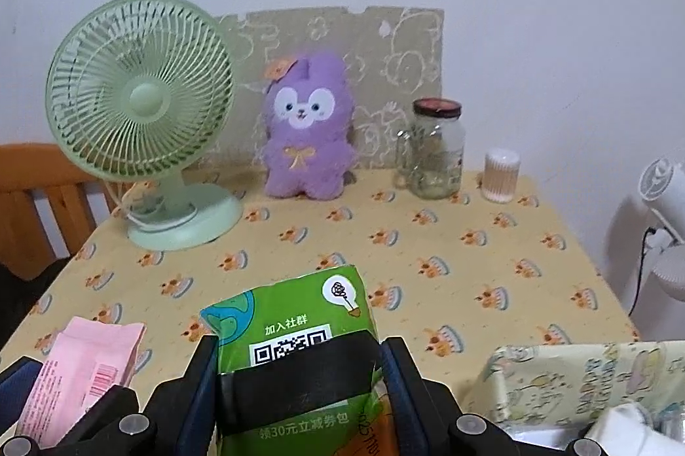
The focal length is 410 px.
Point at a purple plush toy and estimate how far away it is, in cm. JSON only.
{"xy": [306, 154], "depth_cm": 56.8}
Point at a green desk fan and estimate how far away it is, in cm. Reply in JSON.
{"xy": [139, 83], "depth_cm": 36.3}
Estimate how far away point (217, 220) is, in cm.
54.9
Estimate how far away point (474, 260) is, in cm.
44.9
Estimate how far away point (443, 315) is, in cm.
38.0
